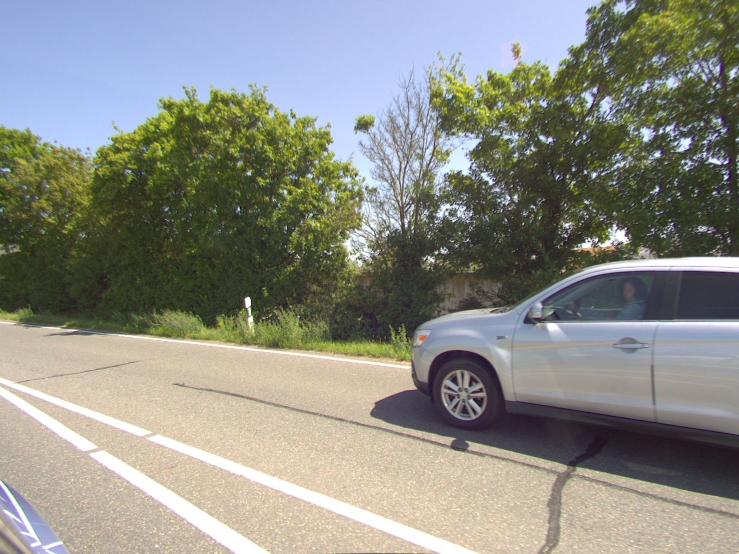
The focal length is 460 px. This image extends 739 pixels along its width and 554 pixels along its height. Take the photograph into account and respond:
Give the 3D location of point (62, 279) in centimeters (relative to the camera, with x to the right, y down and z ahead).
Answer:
(-1358, 9, 2076)

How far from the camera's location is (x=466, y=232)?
32.7 ft

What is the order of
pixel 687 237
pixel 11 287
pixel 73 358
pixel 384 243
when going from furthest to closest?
pixel 11 287, pixel 384 243, pixel 73 358, pixel 687 237

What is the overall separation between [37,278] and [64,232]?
3.99 meters

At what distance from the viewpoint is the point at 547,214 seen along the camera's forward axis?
32.1ft

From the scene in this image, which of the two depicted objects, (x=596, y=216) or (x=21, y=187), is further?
(x=21, y=187)

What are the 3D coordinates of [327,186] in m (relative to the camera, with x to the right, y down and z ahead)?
(-1.25, -2.63, 13.77)

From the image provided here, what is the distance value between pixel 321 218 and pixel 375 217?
1.99m

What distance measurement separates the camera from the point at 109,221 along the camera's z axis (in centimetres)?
1934

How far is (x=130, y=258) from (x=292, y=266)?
24.3 ft

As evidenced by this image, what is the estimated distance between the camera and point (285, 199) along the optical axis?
14.8 metres

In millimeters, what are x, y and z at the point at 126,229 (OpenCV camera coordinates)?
(-9155, -1738, 17652)

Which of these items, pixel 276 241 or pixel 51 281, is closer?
pixel 276 241

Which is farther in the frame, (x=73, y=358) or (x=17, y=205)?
(x=17, y=205)

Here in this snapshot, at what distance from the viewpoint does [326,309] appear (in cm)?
1169

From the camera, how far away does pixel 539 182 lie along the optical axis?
9029 millimetres

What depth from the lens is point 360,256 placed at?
454 inches

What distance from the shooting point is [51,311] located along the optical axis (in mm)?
20924

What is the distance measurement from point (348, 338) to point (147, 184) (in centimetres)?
888

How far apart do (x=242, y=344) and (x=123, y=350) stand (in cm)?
255

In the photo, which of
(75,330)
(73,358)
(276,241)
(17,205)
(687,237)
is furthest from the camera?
(17,205)

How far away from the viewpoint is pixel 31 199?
20.3 meters

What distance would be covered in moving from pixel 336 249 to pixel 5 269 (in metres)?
20.8
